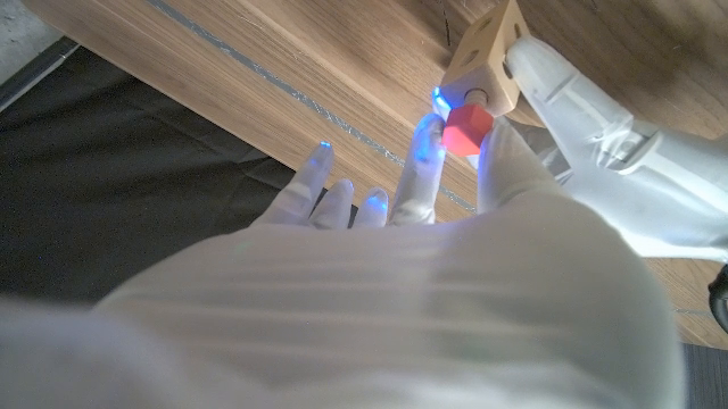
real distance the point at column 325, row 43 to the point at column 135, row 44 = 345 mm.
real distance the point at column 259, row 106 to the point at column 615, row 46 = 423 mm.
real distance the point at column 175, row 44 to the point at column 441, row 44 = 370 mm.
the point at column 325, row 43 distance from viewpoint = 266 mm.
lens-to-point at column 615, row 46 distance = 182 mm.
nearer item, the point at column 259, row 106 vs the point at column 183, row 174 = The point at column 259, row 106.
